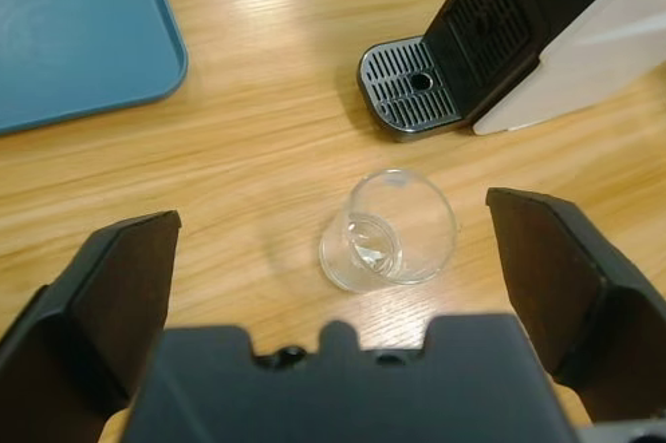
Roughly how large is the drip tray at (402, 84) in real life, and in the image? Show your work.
True size: about 8.4 cm
Edge pixels: (384, 44), (426, 134)
Size in the image = sqrt((426 - 384)^2 + (134 - 44)^2) = 99 px
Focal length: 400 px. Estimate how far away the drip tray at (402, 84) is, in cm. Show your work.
Distance from the camera = focal length * true size / size in the image = 400 * 8.4 / 99 = 33.9 cm
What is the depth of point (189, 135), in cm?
30.3
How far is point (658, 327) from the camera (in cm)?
6.7
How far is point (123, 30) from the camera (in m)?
0.307
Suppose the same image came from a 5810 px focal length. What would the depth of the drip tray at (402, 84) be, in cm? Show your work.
Distance from the camera = focal length * true size / size in the image = 5810 * 8.4 / 99 = 493.0 cm
